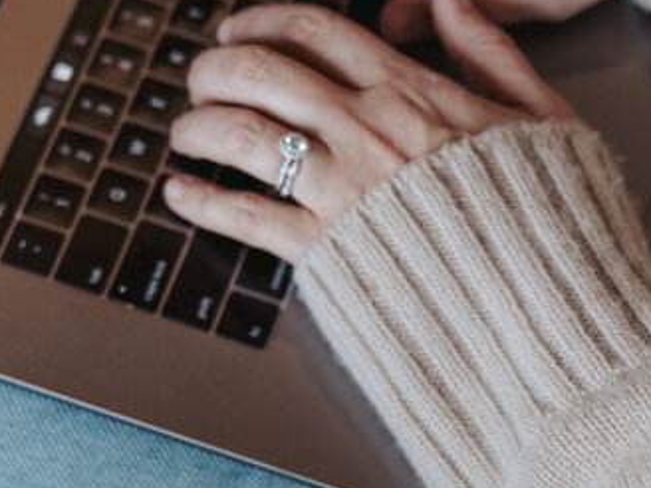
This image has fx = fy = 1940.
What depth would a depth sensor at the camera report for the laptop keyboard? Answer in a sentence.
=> It's about 26.0 in away.
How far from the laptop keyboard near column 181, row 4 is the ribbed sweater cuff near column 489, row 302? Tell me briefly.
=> Around 6.5 in.
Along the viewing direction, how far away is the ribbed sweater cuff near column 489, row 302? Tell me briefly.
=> Somewhere near 23.0 in.
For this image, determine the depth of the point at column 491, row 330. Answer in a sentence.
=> The point at column 491, row 330 sits about 23.1 in away.
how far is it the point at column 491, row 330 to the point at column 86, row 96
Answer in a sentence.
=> I get 6.5 in.
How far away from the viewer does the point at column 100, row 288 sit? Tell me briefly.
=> Roughly 24.4 in from the viewpoint.
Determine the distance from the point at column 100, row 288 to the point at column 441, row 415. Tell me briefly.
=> About 4.7 in, straight-line.
